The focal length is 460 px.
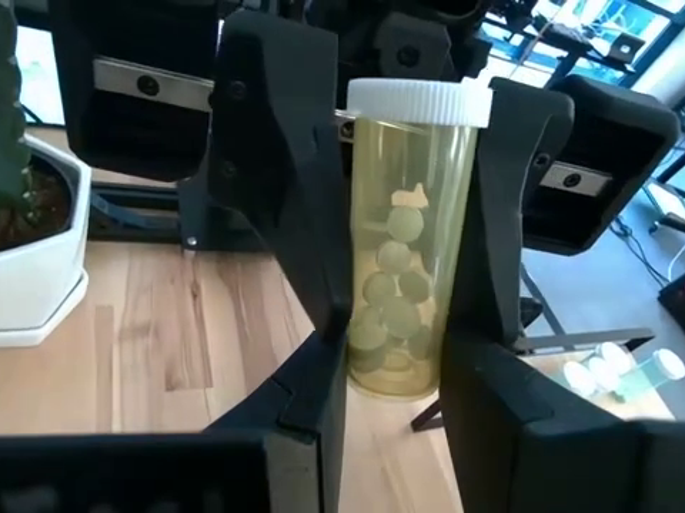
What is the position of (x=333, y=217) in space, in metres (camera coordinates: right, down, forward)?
(-0.002, -0.009, 0.105)

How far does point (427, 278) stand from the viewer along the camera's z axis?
93 millimetres

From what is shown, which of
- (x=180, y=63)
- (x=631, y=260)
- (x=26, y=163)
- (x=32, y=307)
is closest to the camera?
(x=180, y=63)

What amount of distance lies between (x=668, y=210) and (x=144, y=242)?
3.554 metres

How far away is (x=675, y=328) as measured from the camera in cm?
247.1

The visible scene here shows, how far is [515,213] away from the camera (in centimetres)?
11.5

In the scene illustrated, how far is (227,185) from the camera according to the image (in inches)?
5.88

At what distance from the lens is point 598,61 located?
8.595ft

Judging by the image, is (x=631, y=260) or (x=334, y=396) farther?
(x=631, y=260)

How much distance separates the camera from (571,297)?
7.514 ft

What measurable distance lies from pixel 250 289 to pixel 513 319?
458 mm

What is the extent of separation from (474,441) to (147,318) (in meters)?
0.447

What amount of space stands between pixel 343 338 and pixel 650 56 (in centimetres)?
438.4

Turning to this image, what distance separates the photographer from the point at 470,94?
8.4cm

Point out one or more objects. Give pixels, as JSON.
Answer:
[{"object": "clear yellow medicine bottle", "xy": [408, 244]}]

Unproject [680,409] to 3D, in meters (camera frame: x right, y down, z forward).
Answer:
(1.520, 0.692, 2.049)

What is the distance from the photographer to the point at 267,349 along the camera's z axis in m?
0.494

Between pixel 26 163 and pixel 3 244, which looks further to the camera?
pixel 3 244
